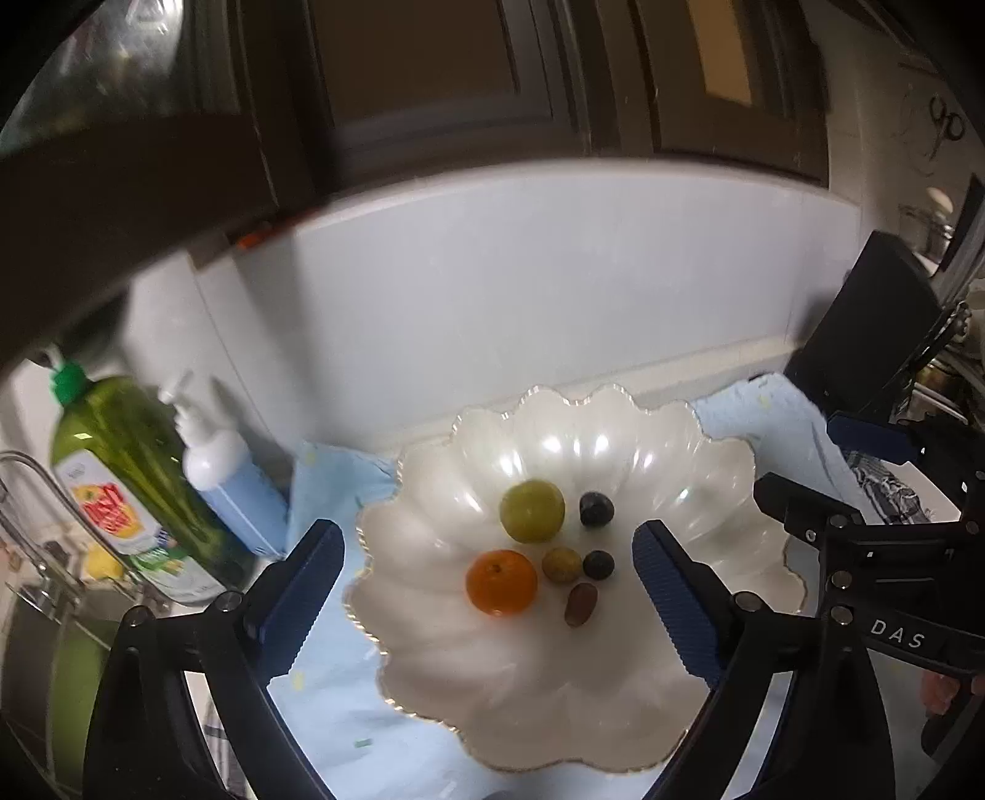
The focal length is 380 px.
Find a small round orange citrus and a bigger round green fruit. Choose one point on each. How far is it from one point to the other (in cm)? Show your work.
Small round orange citrus: at (500, 582), depth ≈ 21.8 cm
Bigger round green fruit: at (531, 511), depth ≈ 25.2 cm
Offset across the image ≈ 4.4 cm
Depth offset = 25.2 - 21.8 = 3.4 cm
Straight-line distance = √(offset across the image² + depth offset²) = √(4.4² + 3.4²) = 5.6 cm
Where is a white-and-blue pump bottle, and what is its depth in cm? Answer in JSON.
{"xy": [228, 480], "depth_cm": 23.5}
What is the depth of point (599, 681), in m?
0.180
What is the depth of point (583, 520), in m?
0.267
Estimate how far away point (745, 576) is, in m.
0.184
